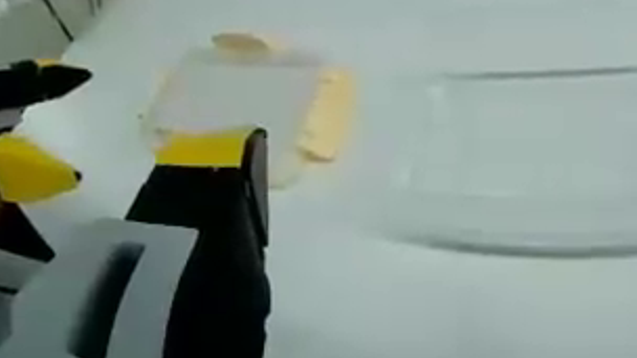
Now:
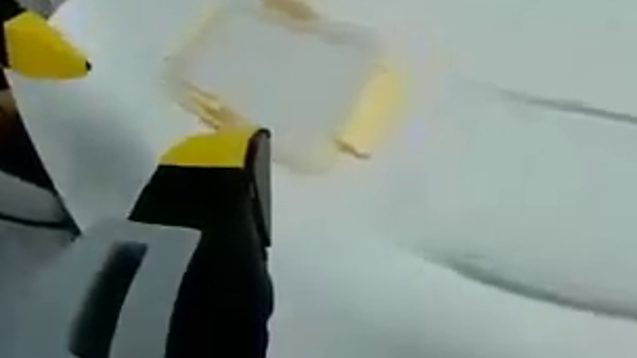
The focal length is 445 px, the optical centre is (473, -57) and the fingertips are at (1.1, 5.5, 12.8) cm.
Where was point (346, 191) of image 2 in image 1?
[318, 195]
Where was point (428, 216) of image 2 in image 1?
[401, 202]
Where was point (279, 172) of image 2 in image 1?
[271, 176]
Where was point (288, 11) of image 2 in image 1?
[241, 48]
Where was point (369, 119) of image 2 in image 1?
[329, 127]
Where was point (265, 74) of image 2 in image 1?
[229, 105]
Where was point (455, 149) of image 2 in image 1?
[413, 136]
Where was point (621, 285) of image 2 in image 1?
[613, 226]
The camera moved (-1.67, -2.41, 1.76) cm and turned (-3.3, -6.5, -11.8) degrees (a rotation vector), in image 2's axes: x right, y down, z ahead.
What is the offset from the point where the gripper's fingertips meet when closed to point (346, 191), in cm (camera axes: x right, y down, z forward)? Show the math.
In image 1: (318, 195)
Lens distortion: significant, but it mostly cancels in the depth
With the camera's turn undone = (318, 195) rotated by (3.3, 6.5, 11.8) degrees = (334, 125)
Parallax in y = 125 − 191 = -66 px
Pixels from centre = 125 − (-57) = 182 px
Depth = (focal length × move down − pixels from centre × move ahead) ÷ parallax = (445 × (-2.41) − 182 × 1.76) ÷ (-66) = (-1072.45 − 320.32) ÷ (-66) = -1392.77 ÷ (-66) = 21.1 cm
Right of the camera ≈ -7.0 cm
Down from the camera ≈ 13.7 cm
Offset = (right, down, depth) − fingertips = (-7.0, 13.7, 21.1) − (1.1, 5.5, 12.8) = (-8.1, 8.2, 8.3) cm
Between the fingers? no
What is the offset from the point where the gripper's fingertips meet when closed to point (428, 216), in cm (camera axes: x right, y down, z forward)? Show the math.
In image 1: (401, 202)
Lens distortion: too large to triangulate
Estimated depth ≈ 19.5 cm
Right of the camera ≈ -2.3 cm
Down from the camera ≈ 13.9 cm
Offset = (right, down, depth) − fingertips = (-2.3, 13.9, 19.5) − (1.1, 5.5, 12.8) = (-3.4, 8.4, 6.7) cm
Between the fingers? no
